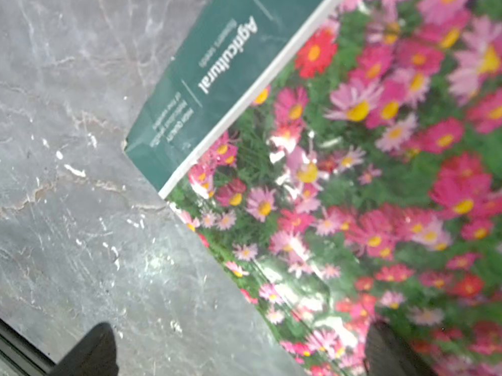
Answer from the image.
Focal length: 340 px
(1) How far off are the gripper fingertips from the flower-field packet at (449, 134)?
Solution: 7.2 cm
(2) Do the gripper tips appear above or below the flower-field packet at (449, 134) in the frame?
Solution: below
